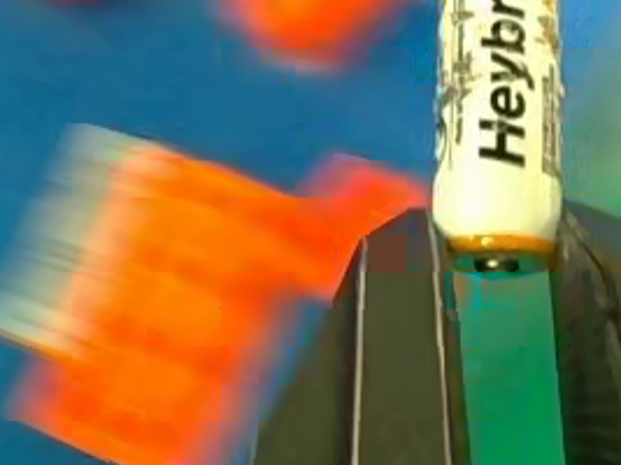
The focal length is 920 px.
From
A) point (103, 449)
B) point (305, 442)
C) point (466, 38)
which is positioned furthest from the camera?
point (103, 449)

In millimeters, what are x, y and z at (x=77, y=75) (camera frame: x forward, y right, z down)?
(196, -49, -34)

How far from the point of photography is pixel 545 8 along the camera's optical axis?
10.5cm

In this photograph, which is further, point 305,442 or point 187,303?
point 187,303

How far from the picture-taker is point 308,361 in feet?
0.243

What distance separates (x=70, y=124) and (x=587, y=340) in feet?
0.460

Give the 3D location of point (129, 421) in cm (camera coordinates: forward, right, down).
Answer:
(17.2, -3.3, 3.4)

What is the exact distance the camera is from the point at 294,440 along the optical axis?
6.7 cm

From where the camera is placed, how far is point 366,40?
0.195 m

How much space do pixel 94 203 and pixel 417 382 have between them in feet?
0.426

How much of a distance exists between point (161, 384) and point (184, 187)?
3.9 centimetres

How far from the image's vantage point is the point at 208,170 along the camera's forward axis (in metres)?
0.187

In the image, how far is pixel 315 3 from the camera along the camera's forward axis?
0.197 metres

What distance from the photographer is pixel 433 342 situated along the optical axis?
0.071m

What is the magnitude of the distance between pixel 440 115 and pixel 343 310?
0.115ft

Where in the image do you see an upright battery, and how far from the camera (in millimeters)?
(496, 43), 100 millimeters

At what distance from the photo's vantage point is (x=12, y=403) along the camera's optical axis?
176 mm

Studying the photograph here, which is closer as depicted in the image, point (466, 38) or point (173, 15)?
point (466, 38)
